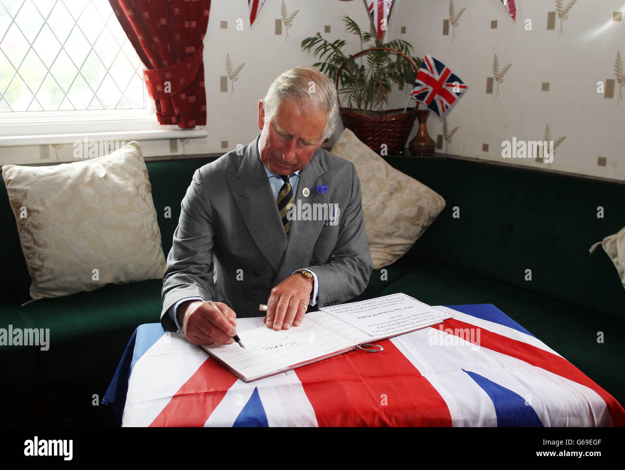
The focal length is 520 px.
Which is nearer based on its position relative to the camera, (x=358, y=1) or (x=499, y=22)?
(x=499, y=22)

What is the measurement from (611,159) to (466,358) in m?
1.61

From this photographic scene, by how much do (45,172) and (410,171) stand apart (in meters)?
1.78

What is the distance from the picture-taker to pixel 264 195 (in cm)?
151

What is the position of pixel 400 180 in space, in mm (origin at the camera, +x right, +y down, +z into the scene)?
(450, -280, 2674)

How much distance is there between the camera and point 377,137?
2945 mm

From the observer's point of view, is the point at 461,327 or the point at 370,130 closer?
the point at 461,327

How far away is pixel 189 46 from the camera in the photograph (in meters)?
2.71

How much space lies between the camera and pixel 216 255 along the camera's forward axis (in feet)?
5.21

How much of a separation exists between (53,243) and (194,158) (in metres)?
0.82

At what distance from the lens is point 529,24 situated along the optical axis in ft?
8.14

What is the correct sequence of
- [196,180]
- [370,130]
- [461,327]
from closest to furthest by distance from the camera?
1. [461,327]
2. [196,180]
3. [370,130]

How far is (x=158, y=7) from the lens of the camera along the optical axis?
258 centimetres

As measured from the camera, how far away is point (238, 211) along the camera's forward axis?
151 cm

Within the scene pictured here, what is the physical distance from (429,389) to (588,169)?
181 centimetres

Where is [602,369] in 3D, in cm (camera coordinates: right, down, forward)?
(89, 41, 161)

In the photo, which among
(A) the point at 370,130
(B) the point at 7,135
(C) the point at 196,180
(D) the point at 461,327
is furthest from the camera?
(A) the point at 370,130

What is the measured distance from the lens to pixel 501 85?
2656 mm

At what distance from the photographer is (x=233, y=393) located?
34.9 inches

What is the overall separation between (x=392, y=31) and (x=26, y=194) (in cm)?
238

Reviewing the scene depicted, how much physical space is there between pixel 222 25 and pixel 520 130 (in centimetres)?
166

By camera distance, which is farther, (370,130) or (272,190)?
(370,130)

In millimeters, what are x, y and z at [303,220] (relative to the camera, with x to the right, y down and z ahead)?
(-28, -43, 1554)
